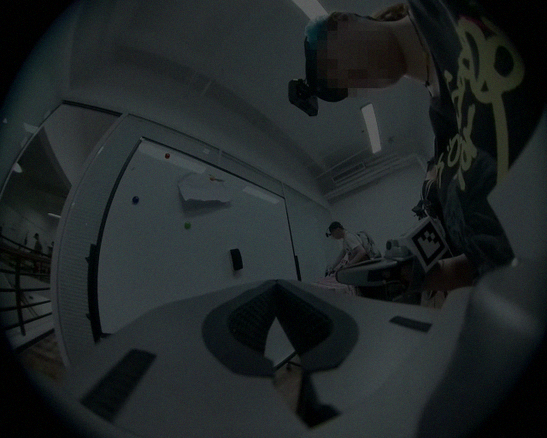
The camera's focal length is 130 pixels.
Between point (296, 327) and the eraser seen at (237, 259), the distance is 0.60 m.
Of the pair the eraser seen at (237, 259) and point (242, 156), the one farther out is point (242, 156).
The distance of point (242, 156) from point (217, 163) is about 0.49 m.
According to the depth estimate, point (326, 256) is 2.78 m from the camera.
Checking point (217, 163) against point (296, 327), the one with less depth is point (296, 327).
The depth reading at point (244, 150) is 1.82 m.
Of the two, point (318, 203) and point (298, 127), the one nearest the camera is point (298, 127).
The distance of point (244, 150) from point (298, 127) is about 1.52 m.
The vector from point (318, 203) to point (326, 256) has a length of 1.49 m.
